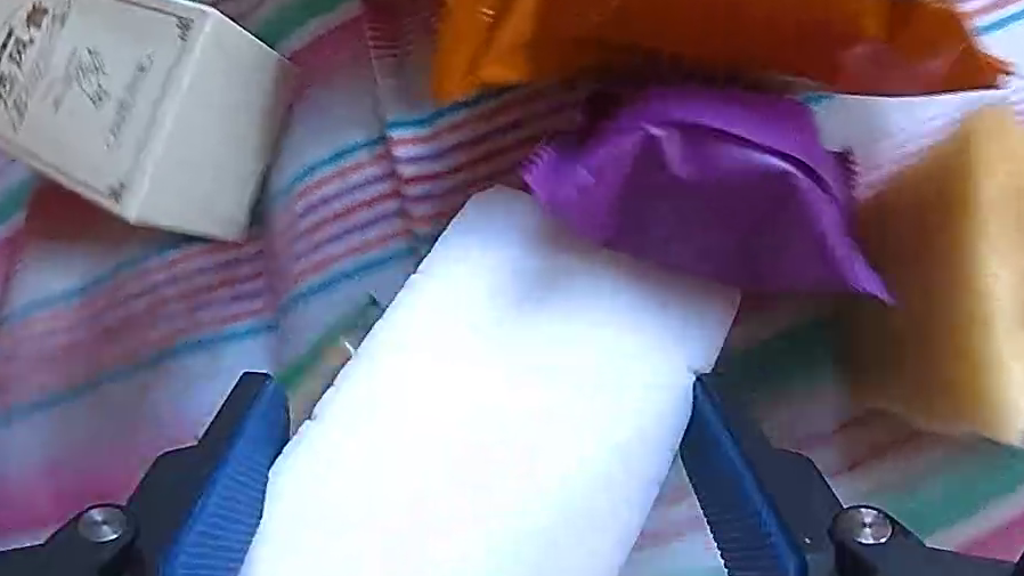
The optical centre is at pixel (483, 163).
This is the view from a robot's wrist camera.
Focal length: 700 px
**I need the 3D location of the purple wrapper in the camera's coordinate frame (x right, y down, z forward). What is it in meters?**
(0.038, 0.002, 0.118)

